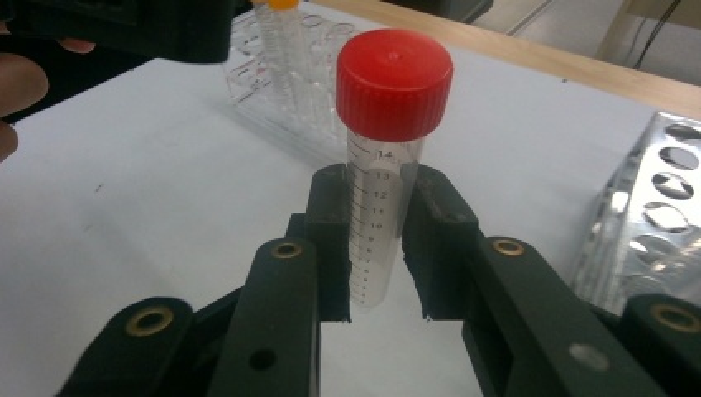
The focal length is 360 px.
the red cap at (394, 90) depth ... 5.2 cm
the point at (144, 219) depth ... 26.9 cm
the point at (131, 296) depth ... 22.8 cm
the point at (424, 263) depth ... 8.3 cm
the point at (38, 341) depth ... 21.2 cm
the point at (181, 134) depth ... 33.0 cm
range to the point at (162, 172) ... 30.0 cm
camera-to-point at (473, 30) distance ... 47.6 cm
